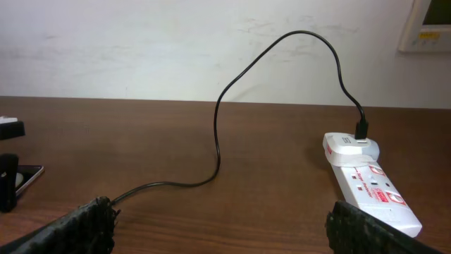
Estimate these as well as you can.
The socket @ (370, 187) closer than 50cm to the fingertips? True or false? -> True.
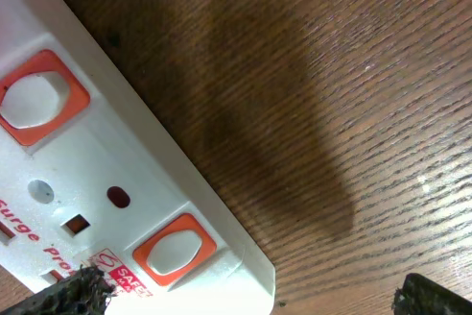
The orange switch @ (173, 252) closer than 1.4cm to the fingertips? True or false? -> False.
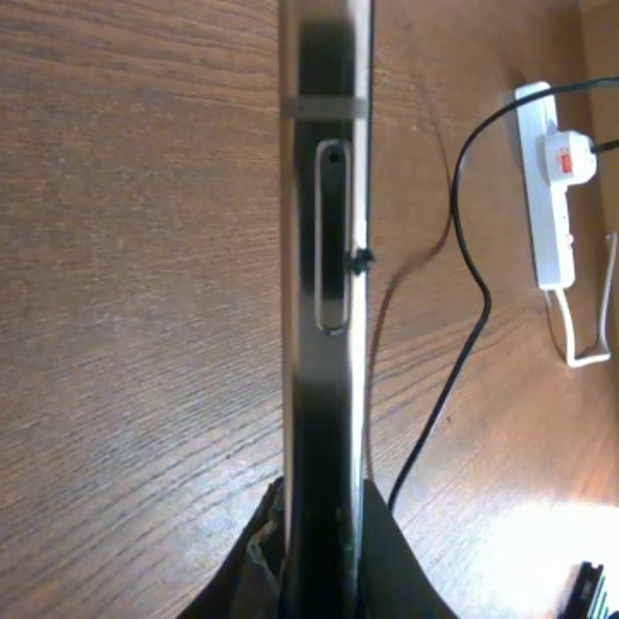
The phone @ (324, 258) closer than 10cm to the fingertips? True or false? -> True.
